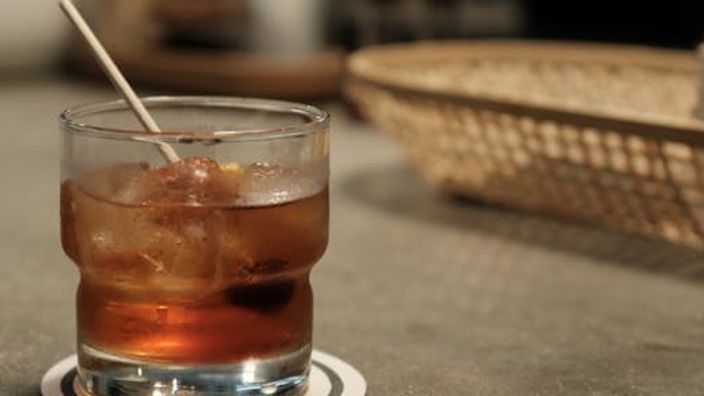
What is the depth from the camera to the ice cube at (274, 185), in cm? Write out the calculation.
Edge pixels: (238, 186), (321, 186)
Real size across the line of sight ≈ 3.4 cm
Size in pixels = 321 − 238 = 83 px
Focal length ≈ 1410 px
Distance = focal length × real size / size in pixels = 1410 × 3.4 / 83 = 57.8 cm
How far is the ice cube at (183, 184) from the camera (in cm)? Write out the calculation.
Edge pixels: (144, 182), (240, 181)
Real size across the line of sight ≈ 3.8 cm
Size in pixels = √((240 − 144)² + (182 − 181)²) = 96 px
Distance = focal length × real size / size in pixels = 1410 × 3.8 / 96 = 55.8 cm
